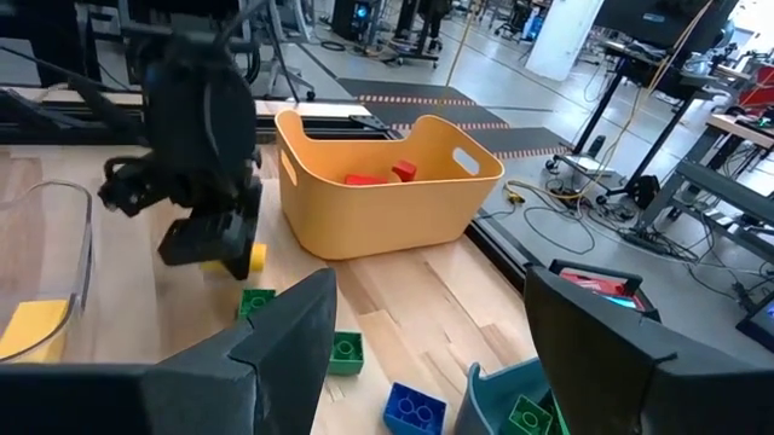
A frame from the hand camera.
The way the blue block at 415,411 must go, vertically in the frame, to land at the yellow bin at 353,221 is up.
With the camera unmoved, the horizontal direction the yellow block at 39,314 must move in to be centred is right.
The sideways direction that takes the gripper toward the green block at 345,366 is left.
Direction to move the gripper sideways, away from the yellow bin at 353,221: right.
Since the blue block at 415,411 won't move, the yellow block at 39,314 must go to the right in the image to meet it.
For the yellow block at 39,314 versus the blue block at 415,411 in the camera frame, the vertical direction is up.
